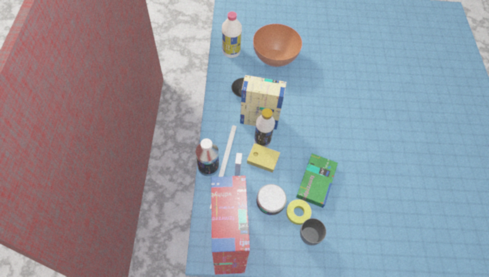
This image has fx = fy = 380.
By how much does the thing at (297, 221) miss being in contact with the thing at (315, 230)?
8 millimetres
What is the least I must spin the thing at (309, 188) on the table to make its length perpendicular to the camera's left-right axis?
18 degrees
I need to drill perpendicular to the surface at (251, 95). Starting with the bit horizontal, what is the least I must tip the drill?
0 degrees
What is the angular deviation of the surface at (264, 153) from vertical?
90 degrees
